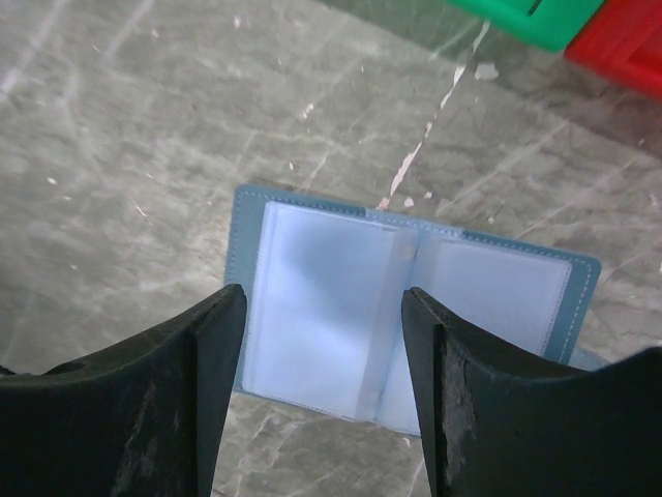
Q1. Say which is nearer to the lens: the surface at (104, 378) or the surface at (293, 209).
A1. surface at (104, 378)

Q2. Which of the surface at (212, 275) or the surface at (343, 66) is the shorter distance from the camera?
A2. surface at (343, 66)

Q3. Estimate depth: the surface at (55, 175). Use m. No need to be exact.
A3. 0.20

Q4. camera to the surface at (247, 249) distance pls
Use m. No need to be exact.
A4. 0.19

Q5. What is the Euclidean distance between the surface at (343, 66) and the surface at (293, 209)? Use m. No need to be exact.
A5. 0.06

Q6. Can you tell how far the surface at (600, 285) is from the camera? Use m. No need to be exact.
A6. 0.17

